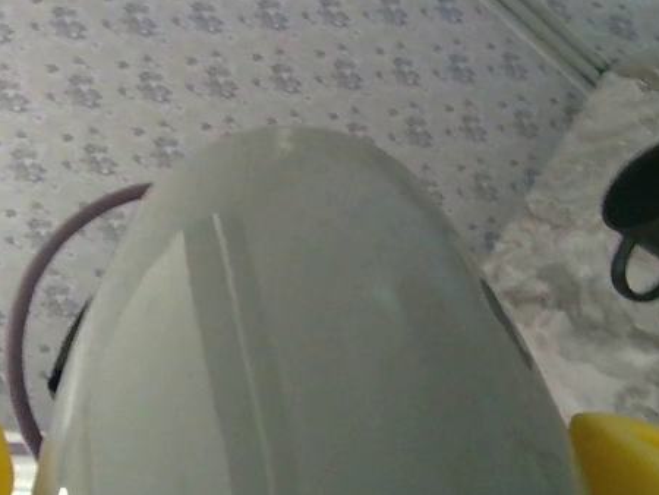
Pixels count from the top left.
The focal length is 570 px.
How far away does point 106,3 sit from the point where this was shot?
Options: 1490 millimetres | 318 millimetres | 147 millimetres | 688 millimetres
688 millimetres
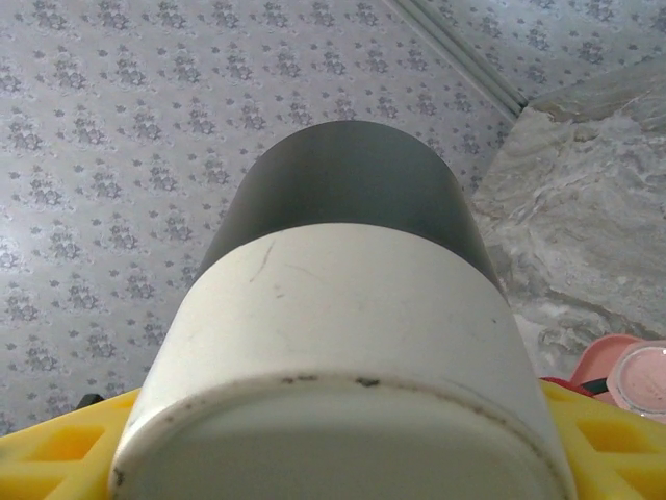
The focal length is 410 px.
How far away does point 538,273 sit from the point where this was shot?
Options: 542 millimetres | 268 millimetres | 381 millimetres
542 millimetres
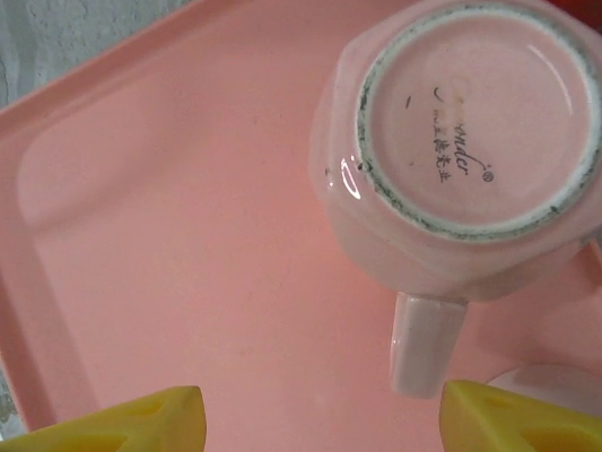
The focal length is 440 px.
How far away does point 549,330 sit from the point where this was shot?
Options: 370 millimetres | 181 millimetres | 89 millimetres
181 millimetres
